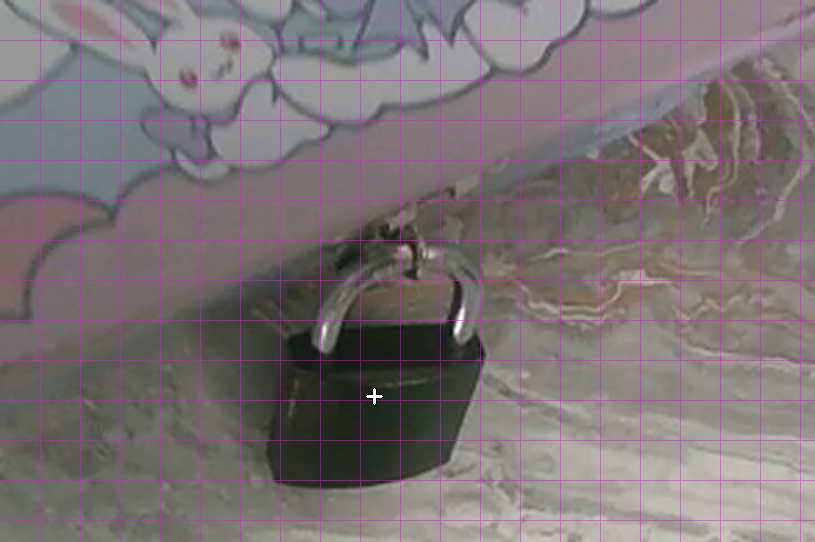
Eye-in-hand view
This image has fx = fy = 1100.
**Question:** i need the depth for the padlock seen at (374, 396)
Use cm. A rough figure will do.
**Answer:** 17

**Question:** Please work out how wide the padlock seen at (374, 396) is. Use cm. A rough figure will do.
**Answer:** 3

